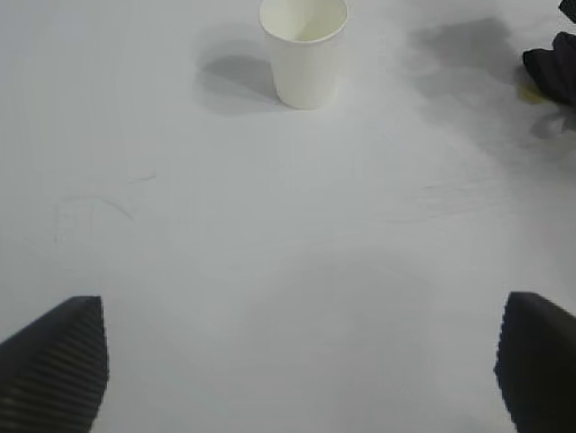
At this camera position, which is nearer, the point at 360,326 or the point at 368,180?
the point at 360,326

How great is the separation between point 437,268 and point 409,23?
0.912ft

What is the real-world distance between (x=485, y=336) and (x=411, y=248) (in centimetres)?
7.8

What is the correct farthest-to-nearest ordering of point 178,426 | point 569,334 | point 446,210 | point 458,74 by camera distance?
point 458,74
point 446,210
point 178,426
point 569,334

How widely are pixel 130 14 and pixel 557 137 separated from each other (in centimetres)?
42.2

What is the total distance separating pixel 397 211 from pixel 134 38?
1.034 ft

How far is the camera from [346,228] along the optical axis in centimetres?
43.1

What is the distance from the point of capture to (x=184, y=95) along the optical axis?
0.521 meters

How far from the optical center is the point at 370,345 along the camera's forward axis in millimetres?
378

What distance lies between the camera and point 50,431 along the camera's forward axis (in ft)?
0.336

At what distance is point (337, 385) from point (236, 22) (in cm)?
37.7

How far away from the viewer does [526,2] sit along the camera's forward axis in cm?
58.1

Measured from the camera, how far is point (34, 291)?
1.355 ft

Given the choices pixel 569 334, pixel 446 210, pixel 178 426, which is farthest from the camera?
pixel 446 210

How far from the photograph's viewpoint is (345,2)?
45.0 cm

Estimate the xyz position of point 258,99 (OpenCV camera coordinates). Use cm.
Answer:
(-2.5, -10.3, 51.5)

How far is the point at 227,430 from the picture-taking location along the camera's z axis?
352mm

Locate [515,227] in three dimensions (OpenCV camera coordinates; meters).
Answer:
(0.166, 0.008, 0.425)

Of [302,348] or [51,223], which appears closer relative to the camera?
[302,348]

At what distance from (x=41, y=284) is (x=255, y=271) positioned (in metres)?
0.147

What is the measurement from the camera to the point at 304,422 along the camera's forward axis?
352 millimetres

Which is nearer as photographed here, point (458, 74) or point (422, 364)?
point (422, 364)

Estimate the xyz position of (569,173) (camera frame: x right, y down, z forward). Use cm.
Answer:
(22.0, -3.3, 45.2)
